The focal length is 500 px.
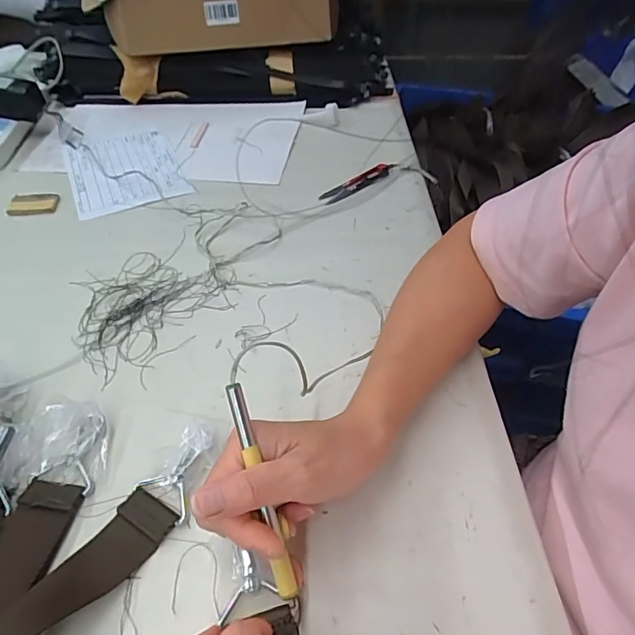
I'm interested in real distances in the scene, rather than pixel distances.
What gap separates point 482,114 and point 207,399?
1310 millimetres

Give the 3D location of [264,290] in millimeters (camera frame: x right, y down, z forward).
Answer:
(-53, -27, 505)

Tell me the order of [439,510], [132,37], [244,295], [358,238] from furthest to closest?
[132,37], [358,238], [244,295], [439,510]

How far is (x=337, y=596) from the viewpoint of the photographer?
0.303 m

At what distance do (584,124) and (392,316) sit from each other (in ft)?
4.308

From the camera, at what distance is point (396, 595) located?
11.90 inches

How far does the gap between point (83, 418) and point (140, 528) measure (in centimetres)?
10.1

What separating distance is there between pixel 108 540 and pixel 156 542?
0.031m

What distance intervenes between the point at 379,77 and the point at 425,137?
419mm

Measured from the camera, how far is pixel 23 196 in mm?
633

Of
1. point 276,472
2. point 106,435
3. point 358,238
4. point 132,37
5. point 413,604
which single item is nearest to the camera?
point 276,472

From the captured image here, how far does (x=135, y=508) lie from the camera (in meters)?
0.342

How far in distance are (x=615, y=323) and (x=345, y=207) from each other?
14.54 inches

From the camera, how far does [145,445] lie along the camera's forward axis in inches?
14.96

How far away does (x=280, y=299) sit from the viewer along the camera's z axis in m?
0.495

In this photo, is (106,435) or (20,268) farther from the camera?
(20,268)

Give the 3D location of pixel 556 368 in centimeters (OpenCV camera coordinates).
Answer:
(43.7, 9.4, 90.1)

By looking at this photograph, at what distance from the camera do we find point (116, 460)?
372mm

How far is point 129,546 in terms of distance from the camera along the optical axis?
324 millimetres

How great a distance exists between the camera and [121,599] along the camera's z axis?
0.306 meters

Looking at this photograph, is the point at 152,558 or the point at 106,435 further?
the point at 106,435

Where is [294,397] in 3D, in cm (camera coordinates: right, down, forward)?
(-1.9, 6.5, 40.7)

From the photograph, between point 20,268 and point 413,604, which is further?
point 20,268
